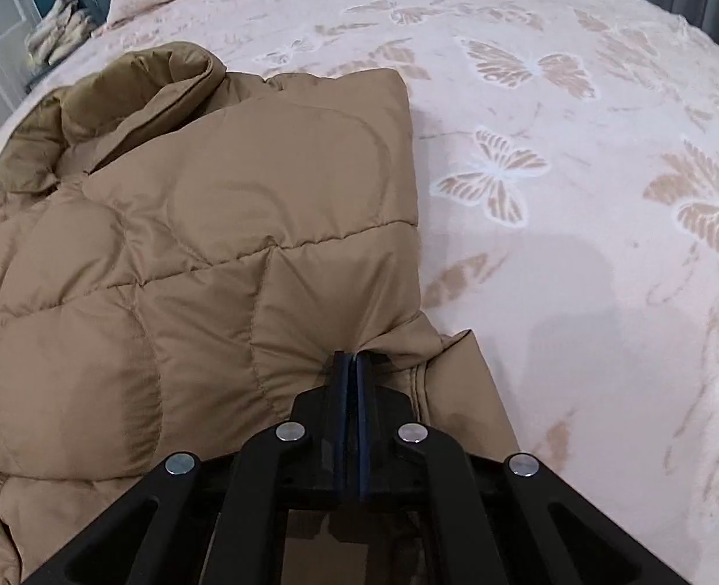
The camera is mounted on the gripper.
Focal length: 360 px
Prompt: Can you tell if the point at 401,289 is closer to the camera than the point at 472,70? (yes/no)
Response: Yes

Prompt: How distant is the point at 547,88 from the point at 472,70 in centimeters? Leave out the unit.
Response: 5.8

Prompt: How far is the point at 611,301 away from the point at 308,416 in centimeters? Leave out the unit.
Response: 12.4

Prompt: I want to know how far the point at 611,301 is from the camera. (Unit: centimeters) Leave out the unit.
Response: 12.1

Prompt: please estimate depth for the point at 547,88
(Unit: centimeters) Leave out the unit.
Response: 20.3

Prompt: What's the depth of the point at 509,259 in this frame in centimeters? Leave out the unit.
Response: 13.7

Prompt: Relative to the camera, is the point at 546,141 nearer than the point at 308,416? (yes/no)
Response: No

